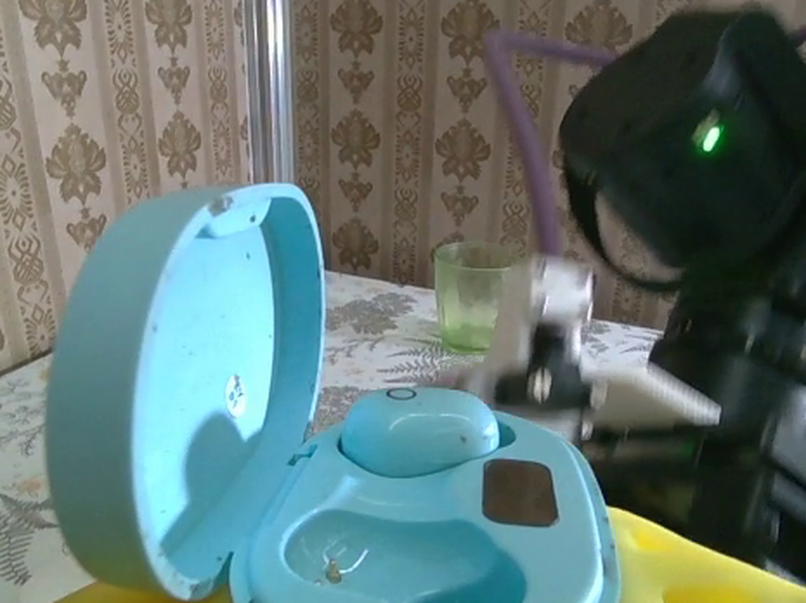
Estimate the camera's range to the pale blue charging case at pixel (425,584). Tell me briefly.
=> Roughly 71 mm.
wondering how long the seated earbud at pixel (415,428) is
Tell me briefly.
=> Somewhere around 22 mm.
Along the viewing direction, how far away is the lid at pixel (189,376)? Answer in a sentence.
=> That's 89 mm.
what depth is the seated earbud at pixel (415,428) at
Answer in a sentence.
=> The seated earbud at pixel (415,428) sits about 89 mm away.
